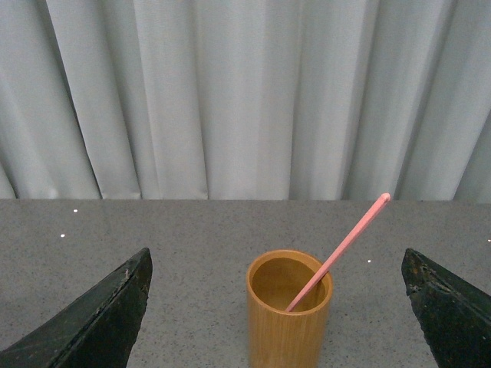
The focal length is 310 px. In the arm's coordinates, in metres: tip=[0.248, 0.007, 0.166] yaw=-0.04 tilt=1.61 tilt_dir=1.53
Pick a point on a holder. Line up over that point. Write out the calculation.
Holder: pixel (285, 337)
Going straight down, the gripper lands: below the image
Gap right in the image ≈ 0.022 m
Gap up in the image ≈ 0.096 m
Image right, in the arm's axes = (cos(yaw), sin(yaw)) = (cos(-0.04), sin(-0.04)) = (0.999, -0.040)
Image up, in the arm's axes = (-sin(yaw), cos(yaw)) = (0.040, 0.999)
Move = gap right · image right + gap up · image up = 0.022 · (0.999, -0.040) + 0.096 · (0.040, 0.999) = (0.026, 0.095) m
New position = tip + move = (0.248, 0.007) + (0.026, 0.095) = (0.274, 0.102) m
Distance to move = √(0.026² + 0.095²) = 0.098 m
Lined up to begin with (within 0.02 m)? 0.098 ≥ 0.02, so no
